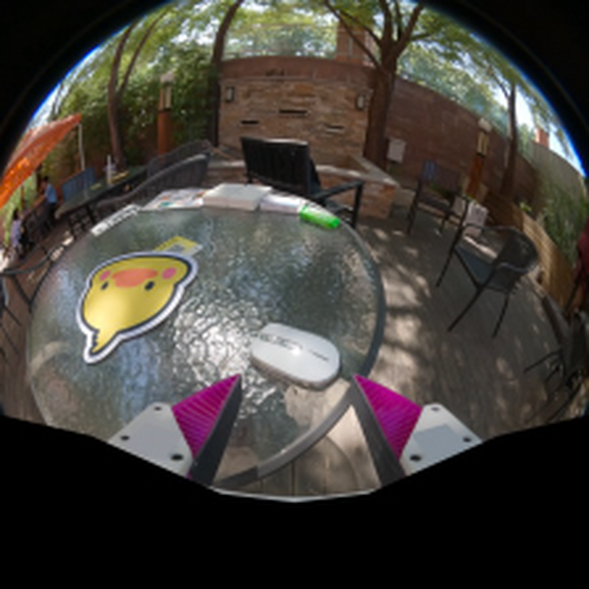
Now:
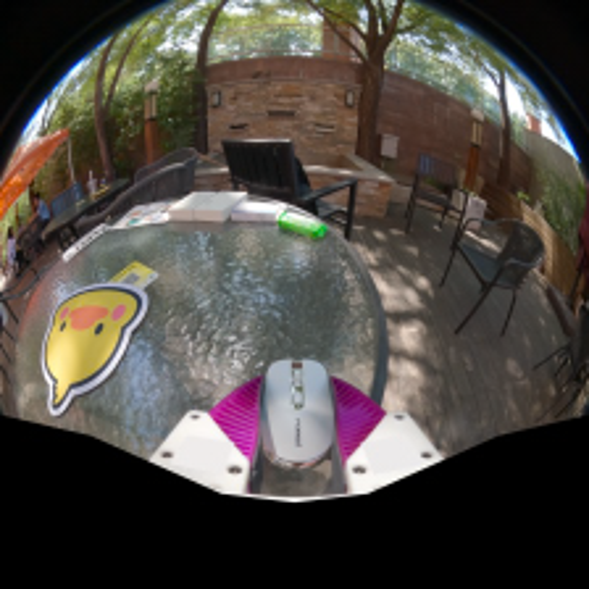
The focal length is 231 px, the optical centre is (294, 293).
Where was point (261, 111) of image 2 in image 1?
[273, 109]
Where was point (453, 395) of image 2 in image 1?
[444, 387]
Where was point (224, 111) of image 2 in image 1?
[237, 107]
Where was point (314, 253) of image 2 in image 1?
[328, 243]
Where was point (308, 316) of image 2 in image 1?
[327, 281]
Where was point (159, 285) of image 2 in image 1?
[202, 256]
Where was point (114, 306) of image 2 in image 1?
[163, 268]
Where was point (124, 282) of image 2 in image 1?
[170, 251]
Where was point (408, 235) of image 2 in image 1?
[409, 237]
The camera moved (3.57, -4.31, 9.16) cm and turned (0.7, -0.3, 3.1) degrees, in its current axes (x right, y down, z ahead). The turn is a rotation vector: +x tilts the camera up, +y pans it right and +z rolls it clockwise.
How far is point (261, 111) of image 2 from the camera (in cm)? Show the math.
Match in image 1: (273, 109)
Lens distortion: too large to triangulate
Depth ≈ 289.9 cm
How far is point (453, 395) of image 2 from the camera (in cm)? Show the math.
Match in image 1: (444, 387)
Lens distortion: too large to triangulate
Depth ≈ 85.3 cm
